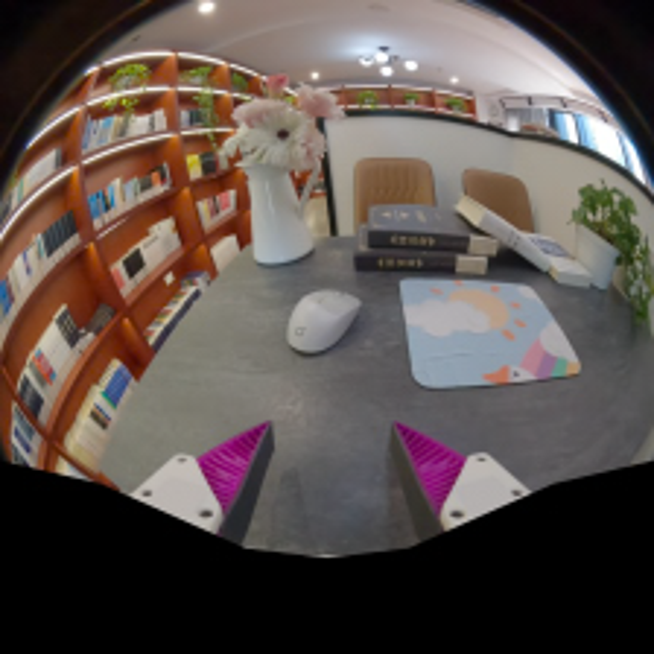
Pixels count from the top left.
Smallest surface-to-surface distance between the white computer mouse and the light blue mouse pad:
5.9 centimeters
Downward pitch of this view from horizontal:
40°
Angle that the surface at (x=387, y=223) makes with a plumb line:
87°
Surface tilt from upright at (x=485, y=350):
90°
